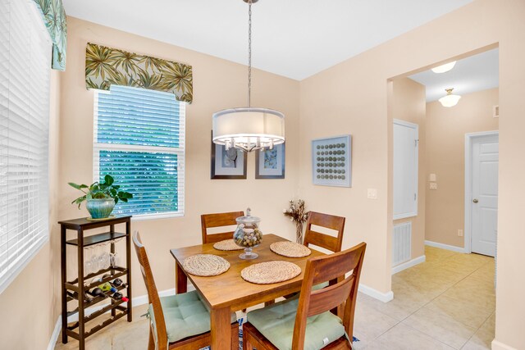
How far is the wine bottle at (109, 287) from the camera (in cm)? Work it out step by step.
Endpoints: (98, 286), (116, 288)
Actual size: about 15.9 cm
Apparent size = sqrt((116 - 98)^2 + (288 - 286)^2) = 18 px
Focal length: about 250 px
Depth = focal length * actual size / apparent size = 250 * 15.9 / 18 = 220.8 cm
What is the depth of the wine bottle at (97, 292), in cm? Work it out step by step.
Endpoints: (87, 291), (105, 293)
Actual size: about 15.3 cm
Apparent size = sqrt((105 - 87)^2 + (293 - 291)^2) = 18 px
Depth = focal length * actual size / apparent size = 250 * 15.3 / 18 = 212.5 cm
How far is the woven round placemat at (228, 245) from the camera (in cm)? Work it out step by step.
Endpoints: (213, 248), (241, 246)
Actual size: about 22.4 cm
Apparent size = sqrt((241 - 213)^2 + (248 - 246)^2) = 28 px
Depth = focal length * actual size / apparent size = 250 * 22.4 / 28 = 200.0 cm
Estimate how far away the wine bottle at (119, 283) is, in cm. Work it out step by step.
Endpoints: (110, 283), (126, 284)
Actual size: about 15.2 cm
Apparent size = sqrt((126 - 110)^2 + (284 - 283)^2) = 16 px
Depth = focal length * actual size / apparent size = 250 * 15.2 / 16 = 237.5 cm
